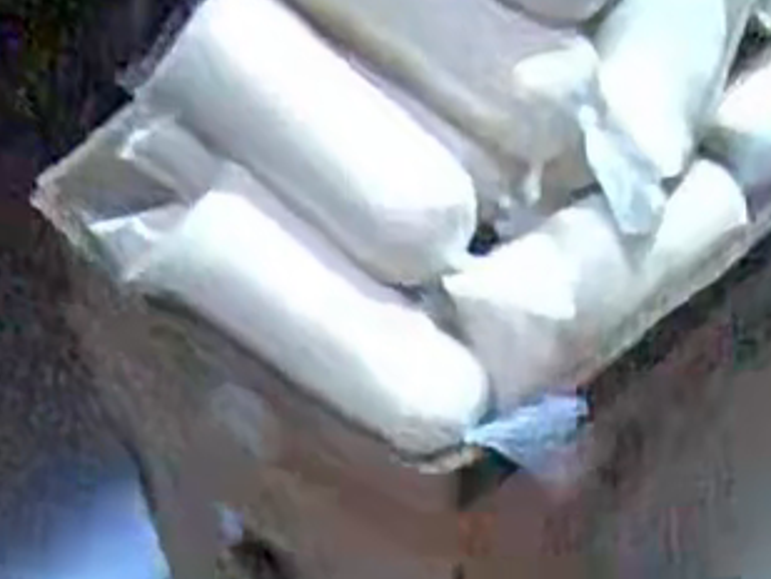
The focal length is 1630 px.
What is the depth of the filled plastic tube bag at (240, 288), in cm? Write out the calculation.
Edge pixels: (72, 152), (472, 439)
Physical span: about 18.1 cm
Apparent span = sqrt((472 - 72)^2 + (439 - 152)^2) = 492 px
Distance = focal length * physical span / apparent span = 1630 * 18.1 / 492 = 60.0 cm
